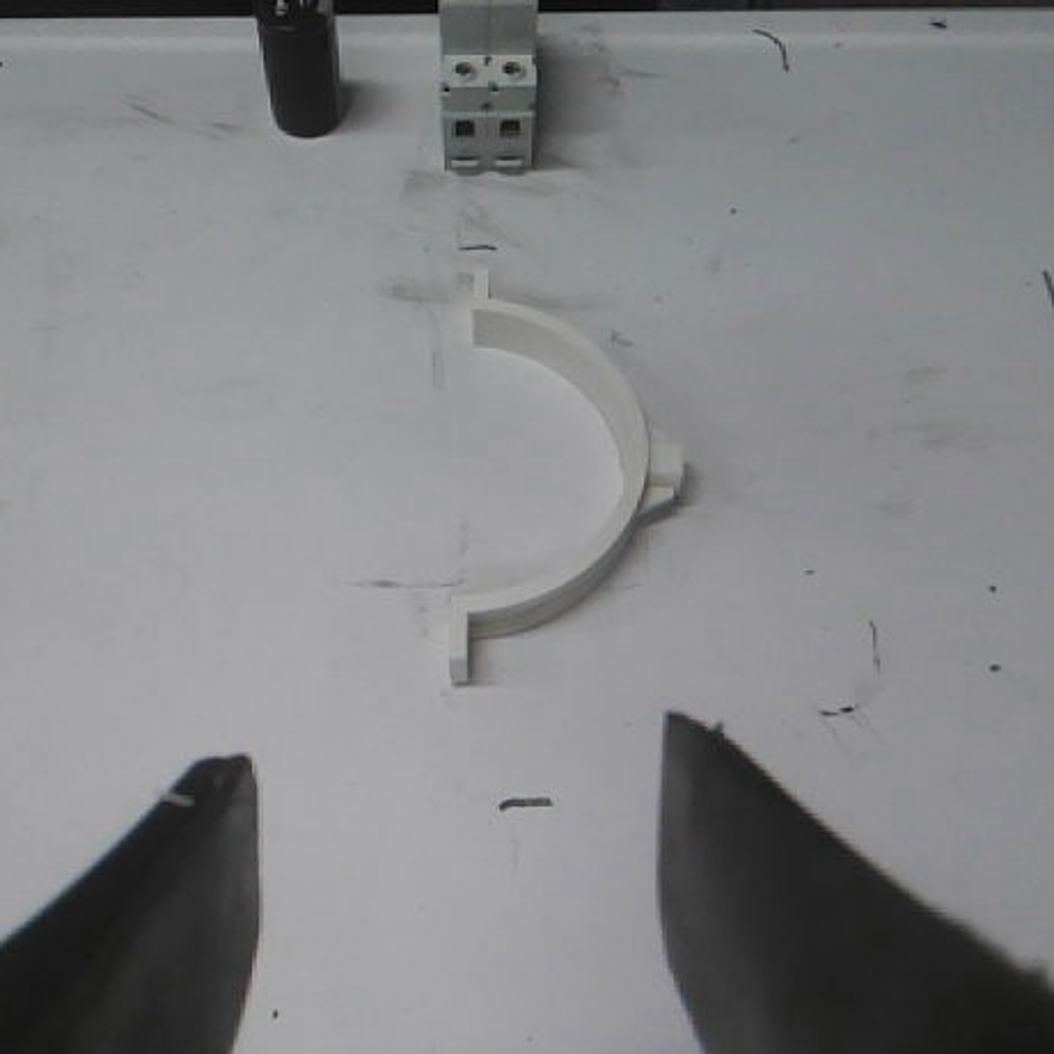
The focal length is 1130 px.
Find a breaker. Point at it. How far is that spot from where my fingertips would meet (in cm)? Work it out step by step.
Where the fingertips would meet: at (473, 833), depth ≈ 11.7 cm
Breaker: at (500, 46), depth ≈ 41.9 cm
Forward = object depth - fingertip depth = 41.9 - 11.7 = 30.2 cm
Right of the fingertips ≈ 1.8 cm
Down from the fingertips ≈ -20.8 cm
Straight-line distance = √(forward² + right² + down²) = √(30.2² + 1.8² + (-20.8)²) = 36.7 cm
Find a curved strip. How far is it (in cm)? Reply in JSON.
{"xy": [484, 612], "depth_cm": 34.5}
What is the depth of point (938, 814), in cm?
32.2
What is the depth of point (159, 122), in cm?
47.0
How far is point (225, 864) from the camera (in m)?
0.098
